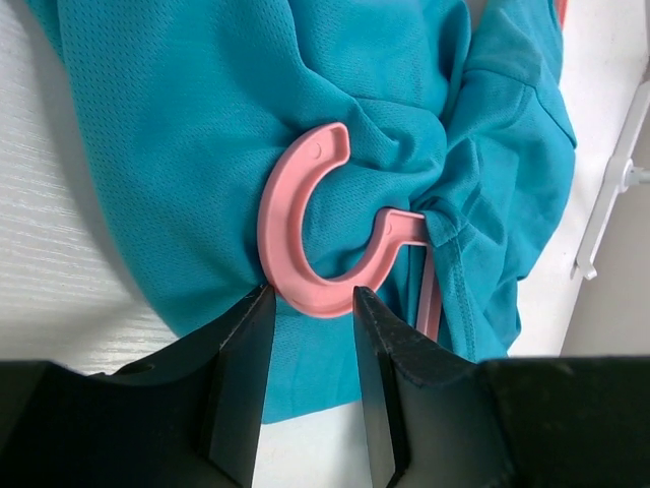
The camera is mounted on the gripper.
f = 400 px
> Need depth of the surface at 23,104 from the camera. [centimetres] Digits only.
10.4
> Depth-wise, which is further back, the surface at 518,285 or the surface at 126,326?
surface at 518,285
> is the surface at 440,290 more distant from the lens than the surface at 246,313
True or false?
True.
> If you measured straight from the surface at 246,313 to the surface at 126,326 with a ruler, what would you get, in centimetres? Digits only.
5.4
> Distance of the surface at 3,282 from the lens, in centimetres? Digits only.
10.9
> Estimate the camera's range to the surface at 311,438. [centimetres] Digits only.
22.5
